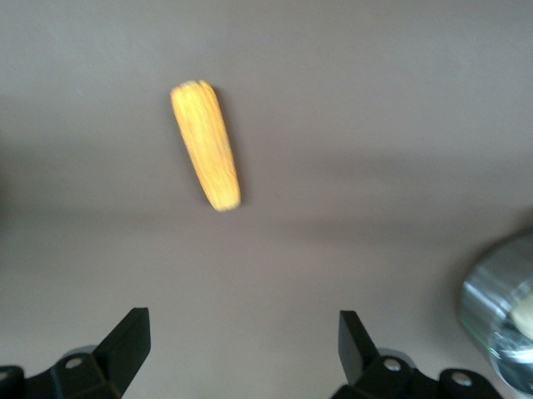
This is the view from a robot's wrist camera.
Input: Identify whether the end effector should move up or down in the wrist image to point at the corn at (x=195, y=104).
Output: up
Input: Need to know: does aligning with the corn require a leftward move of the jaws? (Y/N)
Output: Y
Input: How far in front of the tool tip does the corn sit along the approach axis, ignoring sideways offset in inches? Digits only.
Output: 8.5
